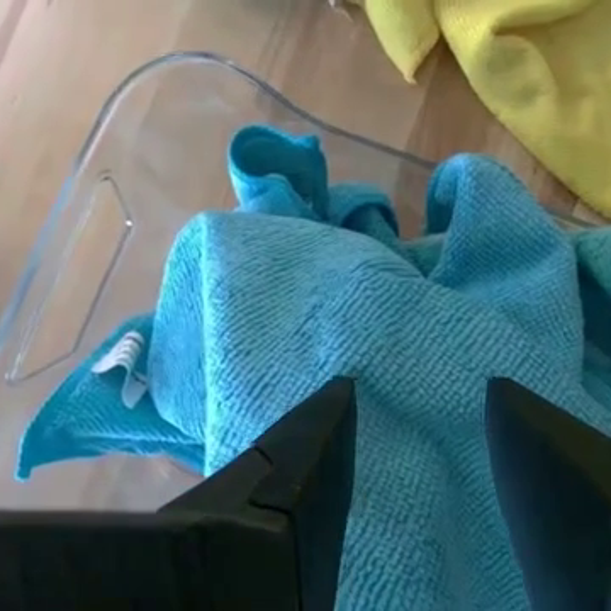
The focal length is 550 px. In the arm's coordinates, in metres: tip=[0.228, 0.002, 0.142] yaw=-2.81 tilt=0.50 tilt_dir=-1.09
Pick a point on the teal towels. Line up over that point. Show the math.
Teal towels: pixel (391, 306)
Spot straight below the gripper: (427, 403)
Offset right in the image ≈ -0.009 m
Offset up in the image ≈ 0.024 m
Image right, in the arm's axes = (cos(yaw), sin(yaw)) = (cos(-2.81), sin(-2.81)) = (-0.946, -0.326)
Image up, in the arm's axes = (-sin(yaw), cos(yaw)) = (0.326, -0.946)
Move = offset right × image right + offset up × image up = -0.009 × (-0.946, -0.326) + 0.024 × (0.326, -0.946) = (0.016, -0.020) m
New position = tip + move = (0.228, 0.002) + (0.016, -0.020) = (0.244, -0.018) m
Length of the move = √(0.016² + (-0.020)²) = 0.026 m
Lined up before moving (within 0.02 m)? 0.026 ≥ 0.02, so no
